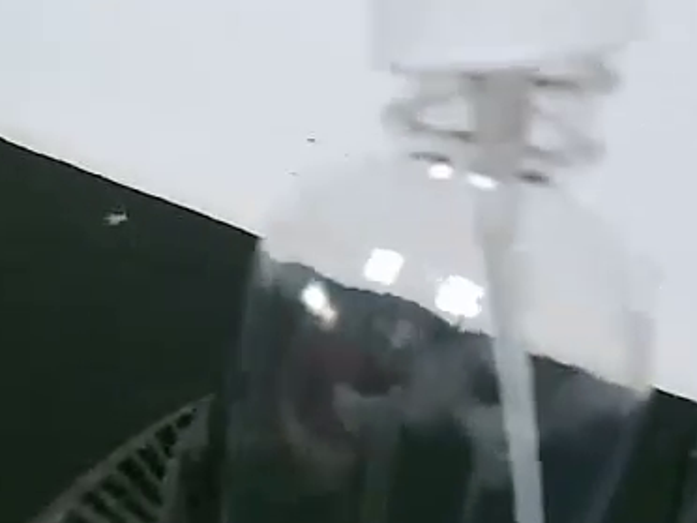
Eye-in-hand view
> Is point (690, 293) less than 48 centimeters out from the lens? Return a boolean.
true
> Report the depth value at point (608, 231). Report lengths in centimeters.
approximately 26.2 centimeters
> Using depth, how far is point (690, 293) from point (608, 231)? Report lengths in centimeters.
approximately 2.9 centimeters
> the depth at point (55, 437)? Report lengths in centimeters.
approximately 19.6 centimeters
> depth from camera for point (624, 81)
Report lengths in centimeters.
approximately 25.4 centimeters
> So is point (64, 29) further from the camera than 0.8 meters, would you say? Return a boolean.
false
